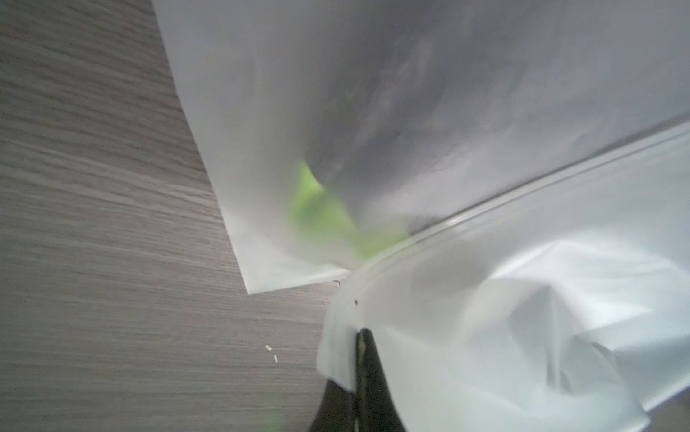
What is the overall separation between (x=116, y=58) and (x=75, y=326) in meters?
0.13

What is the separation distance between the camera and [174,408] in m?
0.16

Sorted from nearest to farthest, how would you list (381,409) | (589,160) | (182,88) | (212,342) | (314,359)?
(381,409)
(182,88)
(589,160)
(212,342)
(314,359)

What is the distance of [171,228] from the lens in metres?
0.12

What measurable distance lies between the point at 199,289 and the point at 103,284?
0.04 metres

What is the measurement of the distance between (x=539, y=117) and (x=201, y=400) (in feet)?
0.81

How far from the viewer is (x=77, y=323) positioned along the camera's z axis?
0.405 ft

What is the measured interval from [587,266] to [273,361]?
213mm

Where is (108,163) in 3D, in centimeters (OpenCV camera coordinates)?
(-10.1, -1.7, 10.0)

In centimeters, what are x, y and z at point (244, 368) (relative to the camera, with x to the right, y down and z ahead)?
(-7.0, 9.9, 15.7)

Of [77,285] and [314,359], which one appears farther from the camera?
[314,359]

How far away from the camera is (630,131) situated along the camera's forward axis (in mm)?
112

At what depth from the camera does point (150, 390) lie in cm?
14.8

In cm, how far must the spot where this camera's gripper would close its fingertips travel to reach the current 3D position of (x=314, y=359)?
9.0

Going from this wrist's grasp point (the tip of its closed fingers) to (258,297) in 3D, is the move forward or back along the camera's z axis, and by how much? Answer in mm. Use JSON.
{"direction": "forward", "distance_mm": 44}

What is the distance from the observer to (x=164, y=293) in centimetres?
12.7

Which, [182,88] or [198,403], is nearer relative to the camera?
[182,88]

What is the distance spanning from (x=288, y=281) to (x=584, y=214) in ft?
0.55

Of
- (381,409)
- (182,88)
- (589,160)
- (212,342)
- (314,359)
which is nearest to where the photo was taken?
(381,409)

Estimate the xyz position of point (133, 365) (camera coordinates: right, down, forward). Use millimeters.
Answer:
(-127, 86, 140)

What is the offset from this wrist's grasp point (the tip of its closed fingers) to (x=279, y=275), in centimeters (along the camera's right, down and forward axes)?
(-4.1, -1.4, 4.0)

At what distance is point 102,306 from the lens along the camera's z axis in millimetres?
123

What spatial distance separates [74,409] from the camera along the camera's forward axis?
0.463 feet

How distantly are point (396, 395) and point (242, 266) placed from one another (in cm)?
12.3

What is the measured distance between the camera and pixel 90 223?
0.353ft

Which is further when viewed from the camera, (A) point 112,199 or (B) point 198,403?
(B) point 198,403

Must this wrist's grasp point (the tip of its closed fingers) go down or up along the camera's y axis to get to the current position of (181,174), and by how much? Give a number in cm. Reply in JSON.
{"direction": "up", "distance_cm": 6.4}
